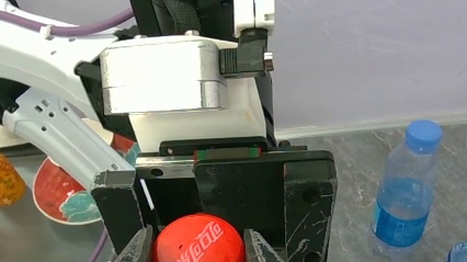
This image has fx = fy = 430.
Q1. Suppose a cable pulls the red cap at (x=198, y=250) and the blue-capped bottle at (x=405, y=192) toward the lens at the same speed. Does the blue-capped bottle at (x=405, y=192) arrive first?
A1. no

Q2. Should the photographer's focus distance for the red cap at (x=198, y=250) be set nearer or farther compared with that for the blue cap at (x=424, y=133)?
A2. nearer

Q3. Which of the blue cap at (x=424, y=133) or the blue-capped bottle at (x=405, y=192) would be the wrong answer to 'which is bigger in real life?'
A3. the blue cap

Q4. In pixel coordinates, is x of the blue-capped bottle at (x=405, y=192) minus x of the red cap at (x=198, y=250) positive or negative?
A4. positive

Q5. If a tool must reach the red cap at (x=198, y=250) from the side not facing the blue cap at (x=424, y=133), is that left or right, from the camera's view?
A5. left

Q6. Would panning the wrist camera slightly left bring the blue cap at (x=424, y=133) nearer the image centre?
A6. no

